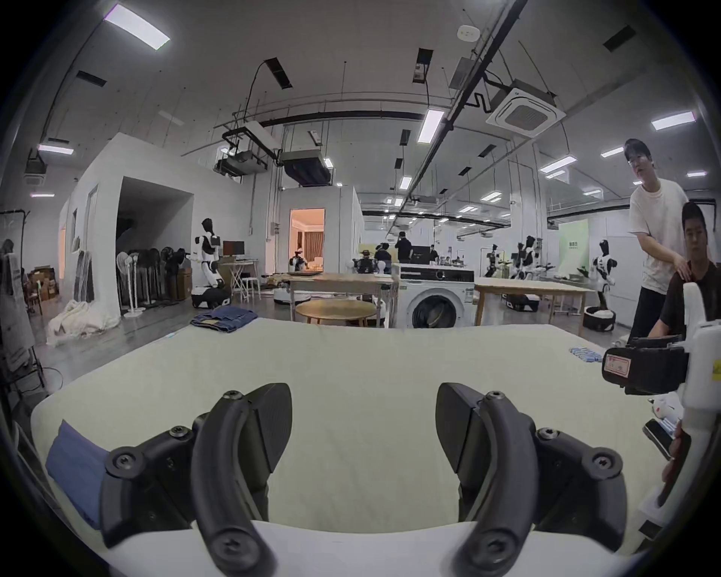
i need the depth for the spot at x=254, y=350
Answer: 0.65 meters.
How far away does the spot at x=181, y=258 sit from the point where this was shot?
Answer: 3.16 meters.
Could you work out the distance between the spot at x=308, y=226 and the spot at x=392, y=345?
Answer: 6.42 meters.
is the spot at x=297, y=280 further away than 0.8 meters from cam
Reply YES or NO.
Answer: YES.
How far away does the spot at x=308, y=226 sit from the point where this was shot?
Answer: 6.54 meters.
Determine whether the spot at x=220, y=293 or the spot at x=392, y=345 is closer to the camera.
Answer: The spot at x=392, y=345.
